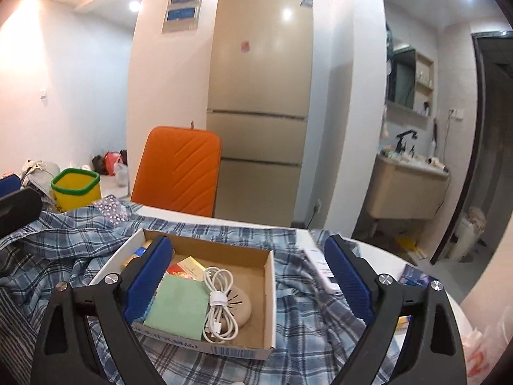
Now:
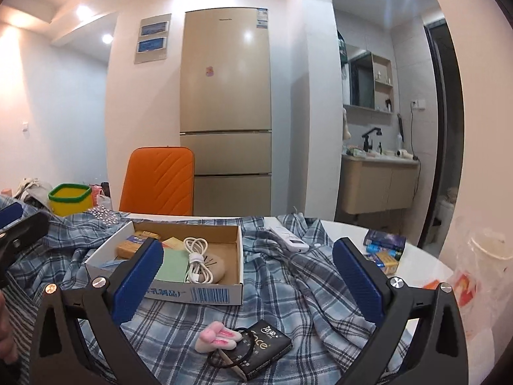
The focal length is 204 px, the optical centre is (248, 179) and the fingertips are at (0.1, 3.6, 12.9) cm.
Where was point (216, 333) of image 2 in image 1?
out of view
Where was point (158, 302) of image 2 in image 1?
[170, 347]
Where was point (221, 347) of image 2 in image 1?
out of view
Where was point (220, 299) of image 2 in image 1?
[243, 356]
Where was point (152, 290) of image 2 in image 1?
[164, 337]
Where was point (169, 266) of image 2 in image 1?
[186, 306]
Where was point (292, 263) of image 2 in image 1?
[328, 310]
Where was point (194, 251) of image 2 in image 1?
[217, 289]
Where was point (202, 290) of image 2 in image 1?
[225, 349]
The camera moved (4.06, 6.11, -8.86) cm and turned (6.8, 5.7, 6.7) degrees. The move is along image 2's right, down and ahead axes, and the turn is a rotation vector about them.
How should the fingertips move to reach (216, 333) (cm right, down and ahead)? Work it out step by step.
Match in image 1: out of view, so can't triangulate
Depth ≈ 16.3 cm
Right of the camera ≈ -3.3 cm
Down from the camera ≈ 15.8 cm
From the fingertips = (right, down, depth) - fingertips = (-3.3, 15.8, 16.3) - (0.1, 3.6, 12.9) = (-3.4, 12.2, 3.4) cm
Between the fingers? no
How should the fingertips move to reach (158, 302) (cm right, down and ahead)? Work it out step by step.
Match in image 1: (170, 347)
Lens distortion: too large to triangulate
Depth ≈ 22.5 cm
Right of the camera ≈ -12.5 cm
Down from the camera ≈ 17.1 cm
From the fingertips = (right, down, depth) - fingertips = (-12.5, 17.1, 22.5) - (0.1, 3.6, 12.9) = (-12.6, 13.5, 9.6) cm
Between the fingers? no
